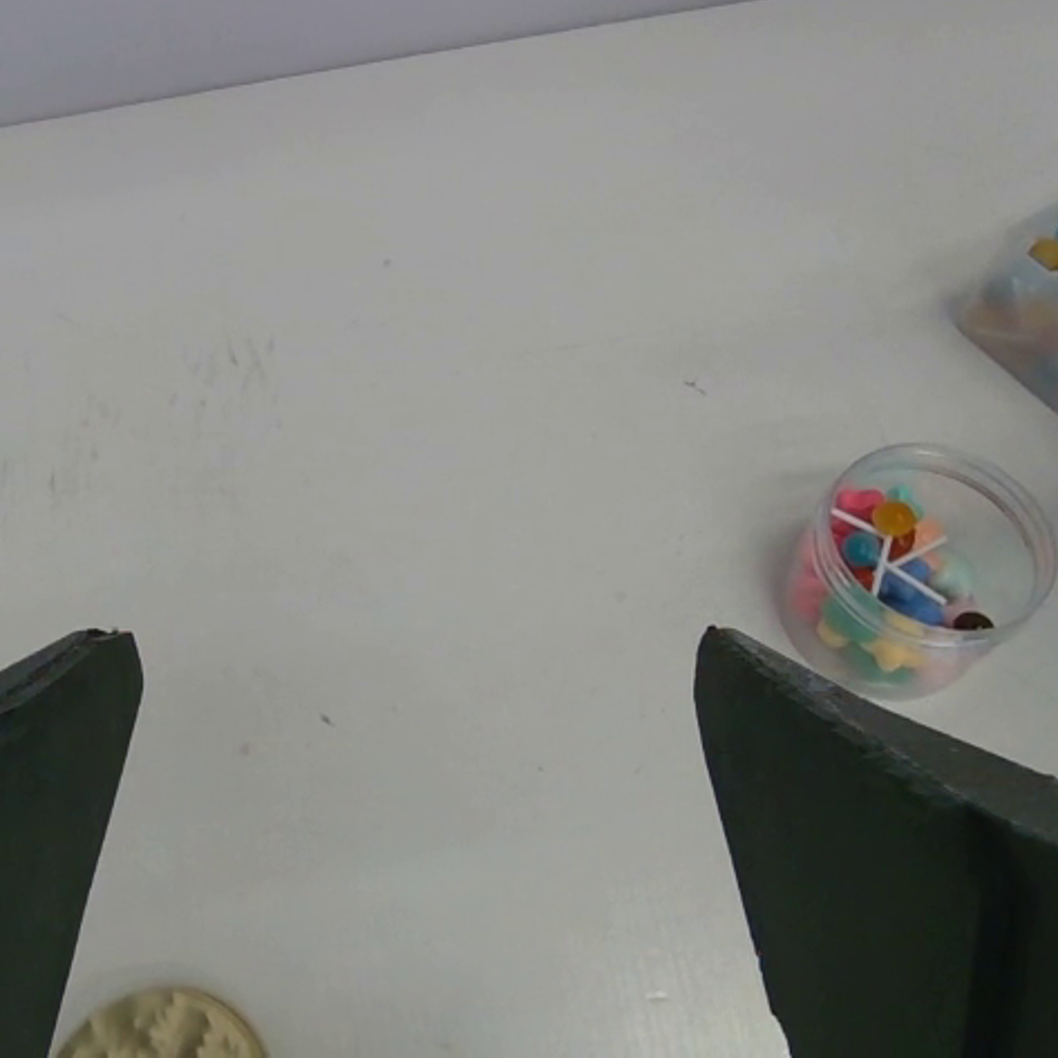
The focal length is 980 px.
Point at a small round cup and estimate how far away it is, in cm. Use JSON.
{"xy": [924, 508], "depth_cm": 38.0}
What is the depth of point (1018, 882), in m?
0.067
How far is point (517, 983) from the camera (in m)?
0.348
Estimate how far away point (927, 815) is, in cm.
8.0
